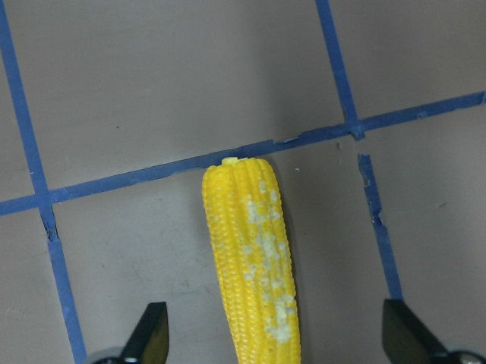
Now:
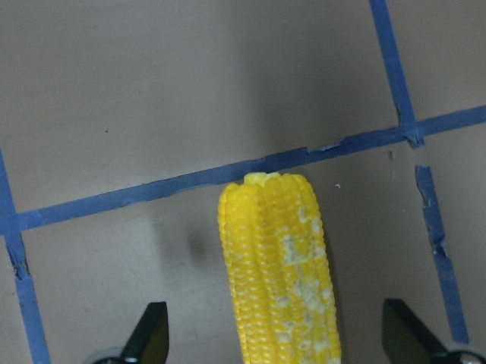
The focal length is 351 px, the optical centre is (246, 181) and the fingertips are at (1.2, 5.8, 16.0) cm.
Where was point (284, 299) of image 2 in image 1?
[249, 248]
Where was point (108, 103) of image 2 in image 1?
[119, 105]
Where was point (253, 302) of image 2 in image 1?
[227, 252]
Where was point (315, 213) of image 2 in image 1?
[273, 187]
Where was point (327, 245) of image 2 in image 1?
[285, 212]
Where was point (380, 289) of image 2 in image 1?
[331, 250]
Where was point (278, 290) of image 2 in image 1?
[244, 242]
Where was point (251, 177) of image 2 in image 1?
[226, 161]
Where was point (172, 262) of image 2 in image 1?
[169, 228]
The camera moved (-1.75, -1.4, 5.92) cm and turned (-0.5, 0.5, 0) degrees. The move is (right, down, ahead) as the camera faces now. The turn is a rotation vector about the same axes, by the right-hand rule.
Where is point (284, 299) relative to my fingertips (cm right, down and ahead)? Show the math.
Match in image 1: (249, 248)
Lens distortion: small
Corrected for the turn = (249, 248) rotated by (0.5, -0.5, 0) degrees = (246, 245)
Disparity in y = 245 - 299 = -54 px
Pixels from centre = 245 - 181 = 64 px
Depth = (focal length * move down - pixels from centre * move ahead) / disparity = (351 * (-1.4) - 64 * 5.92) / (-54) = (-491.4 - 378.88) / (-54) = -870.28 / (-54) = 16.1 cm
Right of the camera = (x - centre x) * depth / focal length = (284 - 246) * 16.1 / 351 = 1.7 cm
Down from the camera = (y - centre y) * depth / focal length = (299 - 181) * 16.1 / 351 = 5.4 cm
Offset = (right, down, depth) - fingertips = (1.7, 5.4, 16.1) - (1.2, 5.8, 16.0) = (0.5, -0.4, 0.1) cm
Would the fingertips close on that exact spot? yes
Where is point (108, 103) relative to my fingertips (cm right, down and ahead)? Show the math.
Match in image 1: (119, 105)
Lens distortion: small
Corrected for the turn = (119, 105) rotated by (0.5, -0.5, 0) degrees = (115, 102)
Disparity in x = 115 - 108 = 7 px, too small to triangulate
Depth: about 20.1 cm
Right of the camera = (x - centre x) * depth / focal length = (108 - 246) * 20.1 / 351 = -7.9 cm
Down from the camera = (y - centre y) * depth / focal length = (103 - 181) * 20.1 / 351 = -4.5 cm
Offset = (right, down, depth) - fingertips = (-7.9, -4.5, 20.1) - (1.2, 5.8, 16.0) = (-9.1, -10.3, 4.1) cm
Would the fingertips close on that exact spot? no
